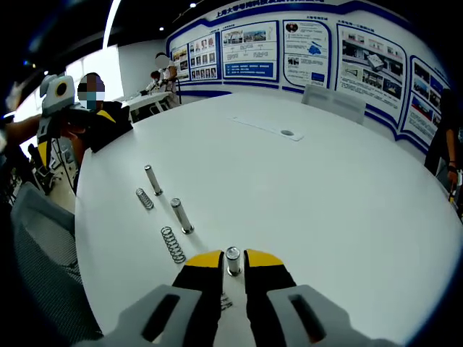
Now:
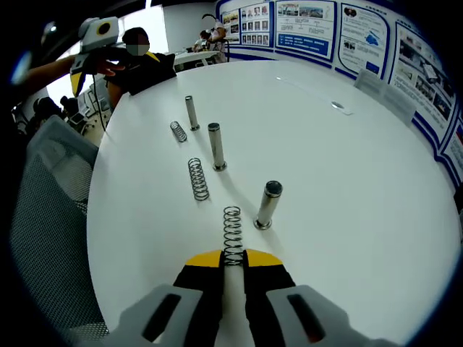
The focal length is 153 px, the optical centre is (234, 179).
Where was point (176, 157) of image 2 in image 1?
[147, 225]
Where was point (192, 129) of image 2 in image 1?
[157, 194]
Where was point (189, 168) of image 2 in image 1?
[163, 236]
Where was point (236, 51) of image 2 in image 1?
[186, 88]
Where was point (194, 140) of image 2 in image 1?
[161, 206]
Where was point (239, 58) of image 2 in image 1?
[190, 96]
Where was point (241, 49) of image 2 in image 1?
[192, 85]
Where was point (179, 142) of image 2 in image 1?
[147, 209]
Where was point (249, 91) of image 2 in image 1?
[202, 140]
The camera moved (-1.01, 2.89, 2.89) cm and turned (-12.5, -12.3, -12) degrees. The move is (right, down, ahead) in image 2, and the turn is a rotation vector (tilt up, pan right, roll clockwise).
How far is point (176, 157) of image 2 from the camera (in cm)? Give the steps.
Same point in image 1: (147, 225)
Lens distortion: too large to triangulate
Depth by eye ≈ 19.6 cm
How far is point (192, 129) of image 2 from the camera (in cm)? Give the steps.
Same point in image 1: (157, 194)
Lens distortion: too large to triangulate
Depth by eye ≈ 23.5 cm
